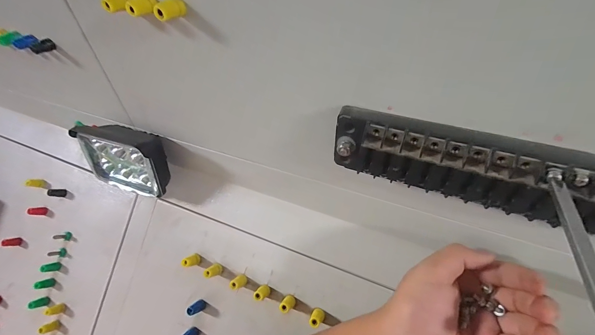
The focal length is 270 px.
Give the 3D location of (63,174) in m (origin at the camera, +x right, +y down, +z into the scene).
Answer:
(-0.373, 0.010, 0.437)

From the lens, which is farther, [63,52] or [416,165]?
[63,52]

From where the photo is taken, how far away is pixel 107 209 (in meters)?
0.398

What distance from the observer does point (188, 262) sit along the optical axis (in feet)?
1.069

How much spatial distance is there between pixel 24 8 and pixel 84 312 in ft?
1.248

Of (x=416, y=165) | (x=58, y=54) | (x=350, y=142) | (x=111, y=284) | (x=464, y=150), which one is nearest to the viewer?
(x=464, y=150)

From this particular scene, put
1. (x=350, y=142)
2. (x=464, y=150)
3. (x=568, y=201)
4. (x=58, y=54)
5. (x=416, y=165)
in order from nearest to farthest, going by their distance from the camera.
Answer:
(x=568, y=201) < (x=464, y=150) < (x=350, y=142) < (x=416, y=165) < (x=58, y=54)

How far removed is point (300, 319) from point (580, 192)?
0.848 ft

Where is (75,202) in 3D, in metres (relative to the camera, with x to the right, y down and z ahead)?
(-0.337, 0.053, 0.417)

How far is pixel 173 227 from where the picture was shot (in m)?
0.359

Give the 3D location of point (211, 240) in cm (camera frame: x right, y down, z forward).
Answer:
(-10.6, 9.0, 33.9)

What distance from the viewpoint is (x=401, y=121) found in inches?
7.09

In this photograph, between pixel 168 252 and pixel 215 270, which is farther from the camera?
pixel 168 252

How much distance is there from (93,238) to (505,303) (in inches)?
19.47

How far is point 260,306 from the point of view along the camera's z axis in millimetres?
310

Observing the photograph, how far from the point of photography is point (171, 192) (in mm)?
360

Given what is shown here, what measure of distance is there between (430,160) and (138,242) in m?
0.380

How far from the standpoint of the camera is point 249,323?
312 millimetres

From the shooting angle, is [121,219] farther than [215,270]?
Yes

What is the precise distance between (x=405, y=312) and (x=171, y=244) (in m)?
0.291

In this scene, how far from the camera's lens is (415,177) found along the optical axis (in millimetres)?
238

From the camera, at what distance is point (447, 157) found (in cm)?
17.4

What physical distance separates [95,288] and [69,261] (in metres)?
0.065
